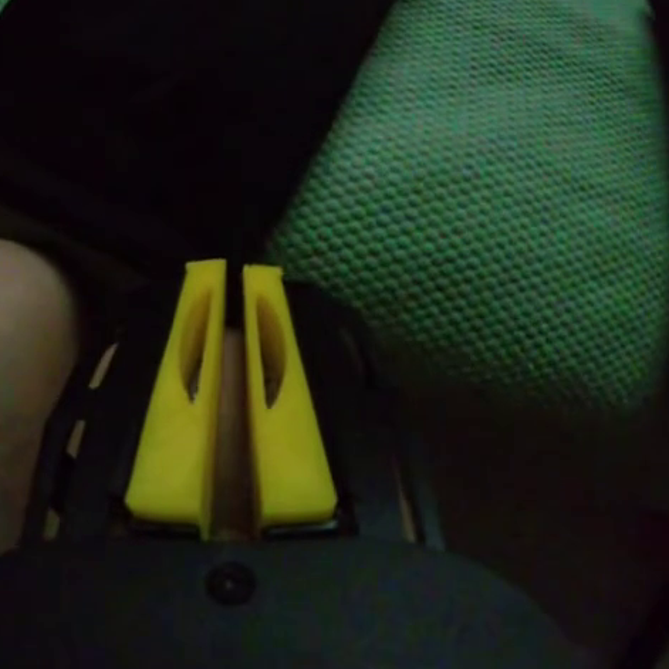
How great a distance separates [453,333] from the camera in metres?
0.210

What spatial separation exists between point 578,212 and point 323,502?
22.6 cm

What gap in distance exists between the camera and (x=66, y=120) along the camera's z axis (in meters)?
0.186

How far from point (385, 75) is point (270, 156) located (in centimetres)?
8.9

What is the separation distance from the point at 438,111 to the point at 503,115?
0.042m

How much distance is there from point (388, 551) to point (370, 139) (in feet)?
0.652

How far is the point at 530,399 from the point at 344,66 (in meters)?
0.220

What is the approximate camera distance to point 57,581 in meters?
0.042

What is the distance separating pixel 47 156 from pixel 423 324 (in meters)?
0.245

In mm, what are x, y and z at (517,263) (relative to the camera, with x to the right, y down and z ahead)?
(100, -35, 206)

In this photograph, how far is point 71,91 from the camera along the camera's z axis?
185 mm

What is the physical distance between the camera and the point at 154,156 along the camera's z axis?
0.637ft

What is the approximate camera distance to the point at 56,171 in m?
0.188

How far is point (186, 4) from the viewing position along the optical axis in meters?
0.190

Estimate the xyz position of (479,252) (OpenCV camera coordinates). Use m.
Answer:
(0.077, -0.041, 0.204)

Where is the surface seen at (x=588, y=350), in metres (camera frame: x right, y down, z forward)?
(0.147, 0.012, 0.210)

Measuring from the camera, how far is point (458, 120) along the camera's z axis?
207 mm

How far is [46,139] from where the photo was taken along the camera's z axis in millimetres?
185
